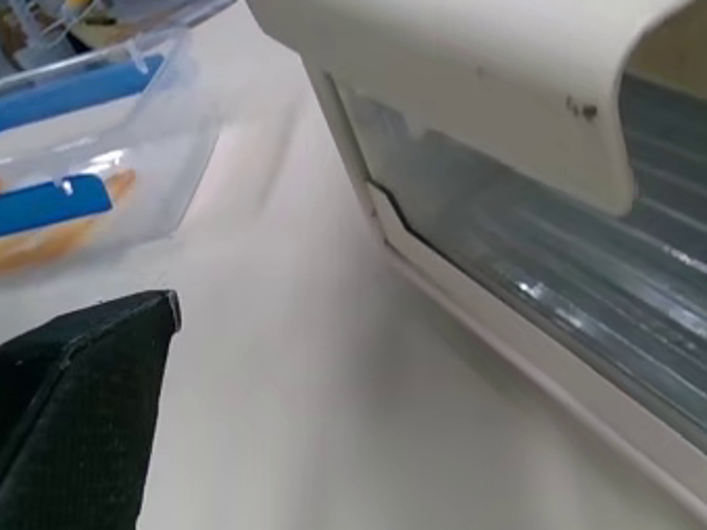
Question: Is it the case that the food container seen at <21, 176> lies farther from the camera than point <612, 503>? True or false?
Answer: true

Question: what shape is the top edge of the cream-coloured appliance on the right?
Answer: rounded, curving over and down

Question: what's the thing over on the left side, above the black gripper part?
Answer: a clear plastic container with blue clips

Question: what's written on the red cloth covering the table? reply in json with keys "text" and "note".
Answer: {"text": null, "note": "the table surface is white, not red, and no writing is visible on it"}

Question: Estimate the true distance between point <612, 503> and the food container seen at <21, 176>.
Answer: about 0.346 m

